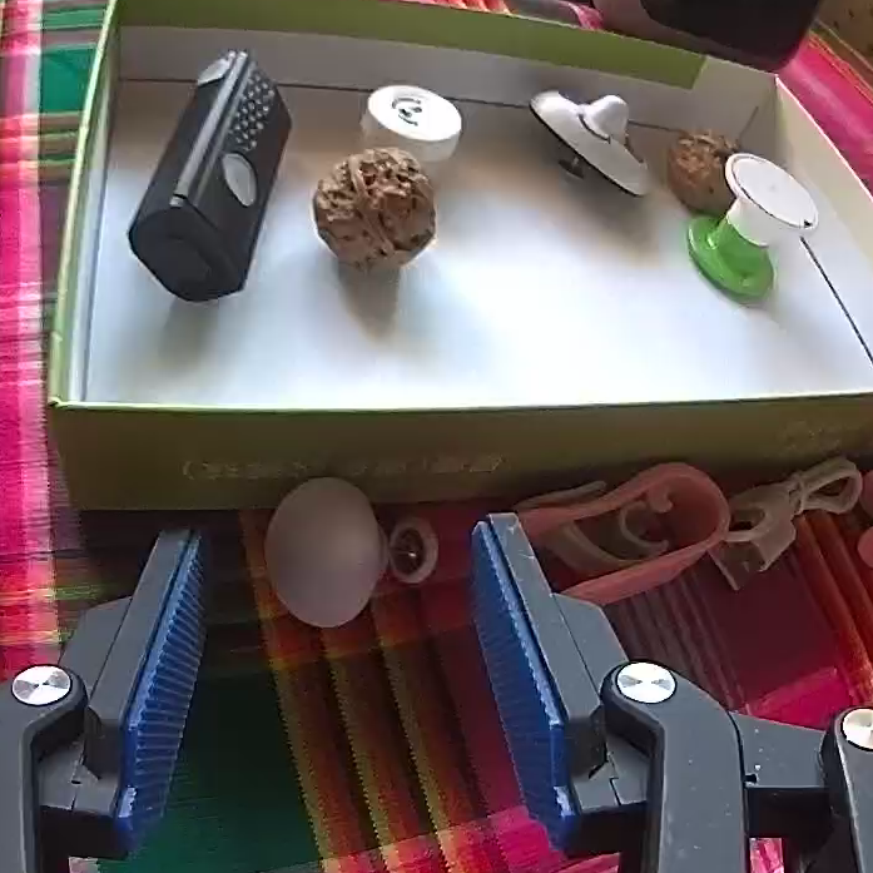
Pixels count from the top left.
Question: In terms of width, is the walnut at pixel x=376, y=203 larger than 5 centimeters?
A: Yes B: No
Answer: B

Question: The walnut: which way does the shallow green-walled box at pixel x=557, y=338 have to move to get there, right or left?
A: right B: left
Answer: B

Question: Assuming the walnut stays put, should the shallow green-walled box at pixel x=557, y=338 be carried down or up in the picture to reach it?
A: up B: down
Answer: A

